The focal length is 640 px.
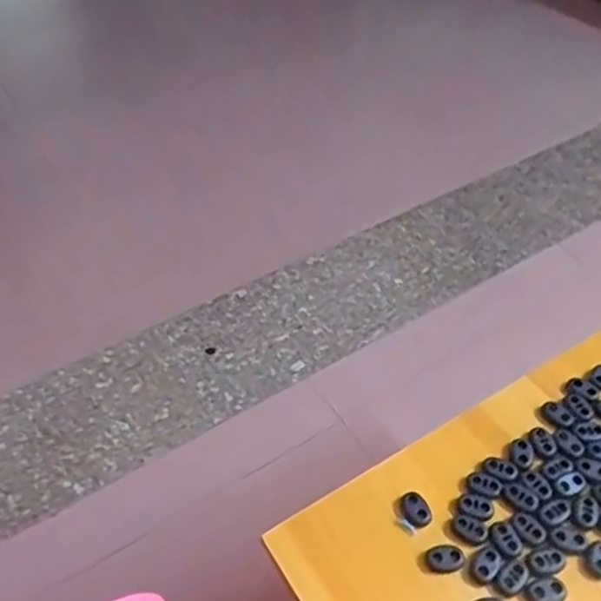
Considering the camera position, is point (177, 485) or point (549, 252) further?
point (549, 252)

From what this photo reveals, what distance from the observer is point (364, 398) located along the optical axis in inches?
40.61

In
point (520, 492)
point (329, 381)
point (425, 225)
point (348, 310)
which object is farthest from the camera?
point (425, 225)

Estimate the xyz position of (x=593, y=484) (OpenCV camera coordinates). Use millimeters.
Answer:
(181, 114, 395)

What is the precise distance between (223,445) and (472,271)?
23.49 inches

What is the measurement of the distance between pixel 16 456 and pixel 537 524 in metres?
0.826

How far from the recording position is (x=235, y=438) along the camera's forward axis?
99.6 centimetres

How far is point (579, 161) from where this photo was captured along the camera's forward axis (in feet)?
4.859

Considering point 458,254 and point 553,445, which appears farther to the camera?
point 458,254

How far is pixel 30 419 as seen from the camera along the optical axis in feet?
3.299

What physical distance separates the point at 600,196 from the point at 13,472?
1.261 metres

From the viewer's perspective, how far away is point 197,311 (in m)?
1.164

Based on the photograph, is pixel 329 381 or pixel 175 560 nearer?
pixel 175 560

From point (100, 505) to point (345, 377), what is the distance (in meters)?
0.425

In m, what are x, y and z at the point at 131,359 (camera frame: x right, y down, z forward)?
(-0.288, 0.100, 1.089)

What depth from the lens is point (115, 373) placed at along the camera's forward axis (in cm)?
107.5

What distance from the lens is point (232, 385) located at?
106.1 centimetres

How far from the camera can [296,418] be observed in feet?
3.339

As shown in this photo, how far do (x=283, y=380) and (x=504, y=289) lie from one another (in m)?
0.464

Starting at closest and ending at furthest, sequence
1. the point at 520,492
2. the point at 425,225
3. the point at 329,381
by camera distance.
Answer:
the point at 520,492 → the point at 329,381 → the point at 425,225

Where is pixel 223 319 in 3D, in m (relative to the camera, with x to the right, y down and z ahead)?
(-0.141, 0.034, 1.174)

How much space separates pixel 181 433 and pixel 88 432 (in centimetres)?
14.5

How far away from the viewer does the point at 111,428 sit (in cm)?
99.8
